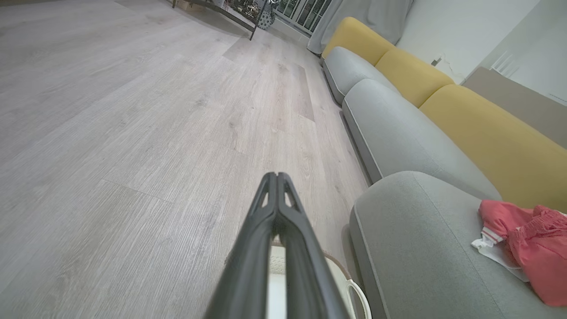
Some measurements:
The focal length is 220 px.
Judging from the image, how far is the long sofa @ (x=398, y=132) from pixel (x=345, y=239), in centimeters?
about 63.4 centimeters
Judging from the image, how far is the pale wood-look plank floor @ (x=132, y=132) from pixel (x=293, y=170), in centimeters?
about 59.3 centimeters
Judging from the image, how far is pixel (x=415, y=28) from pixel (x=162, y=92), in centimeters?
about 319.5 centimeters
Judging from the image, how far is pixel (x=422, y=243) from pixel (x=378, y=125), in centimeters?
about 87.0 centimeters
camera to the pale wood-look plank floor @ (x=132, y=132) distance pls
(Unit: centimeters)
about 67.7 centimeters
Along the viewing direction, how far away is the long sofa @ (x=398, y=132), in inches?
about 43.0 inches
